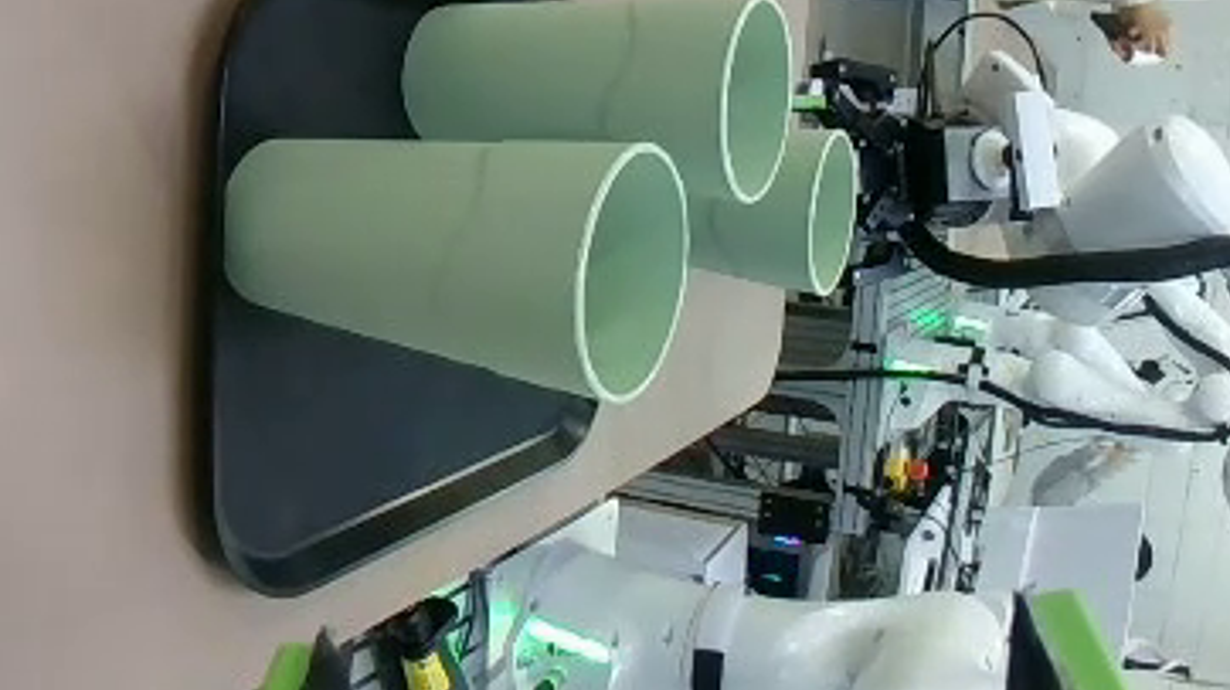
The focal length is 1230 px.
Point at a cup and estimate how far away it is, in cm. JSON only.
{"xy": [524, 256], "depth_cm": 37.3}
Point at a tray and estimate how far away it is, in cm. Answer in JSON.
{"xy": [341, 443], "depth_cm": 52.3}
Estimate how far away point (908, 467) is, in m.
2.631
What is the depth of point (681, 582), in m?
1.012
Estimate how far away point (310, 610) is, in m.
0.507
